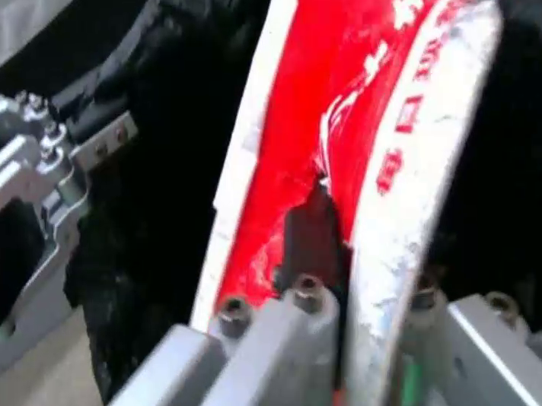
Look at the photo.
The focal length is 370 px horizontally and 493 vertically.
How far from the camera would you say pixel x=105, y=189 is? A rough figure will do. Spell it out. -> nineteen centimetres
What is the depth value of pixel x=77, y=202? A rough figure will do. Spell it out. -> eighteen centimetres
Next, the distance between pixel x=106, y=122 and pixel x=28, y=161. A rough figure will do. Spell it out. -> four centimetres
At what distance from the camera does pixel x=74, y=138 appear? A rough figure will do. Spell it out. -> eighteen centimetres
